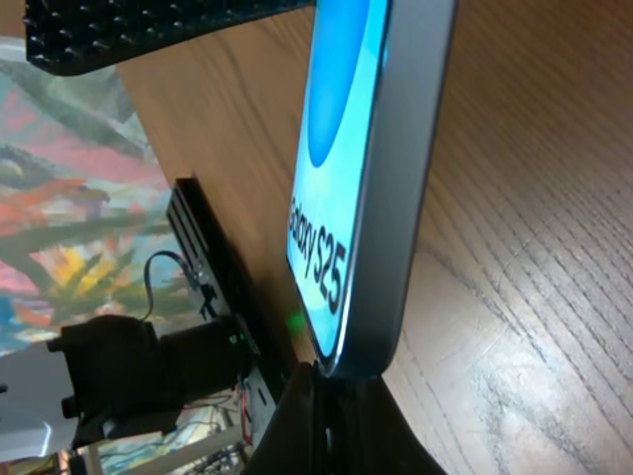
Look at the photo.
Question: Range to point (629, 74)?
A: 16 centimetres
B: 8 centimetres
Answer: A

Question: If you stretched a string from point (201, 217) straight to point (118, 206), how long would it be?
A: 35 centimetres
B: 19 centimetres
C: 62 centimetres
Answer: C

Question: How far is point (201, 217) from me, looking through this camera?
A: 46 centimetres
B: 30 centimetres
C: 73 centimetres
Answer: A

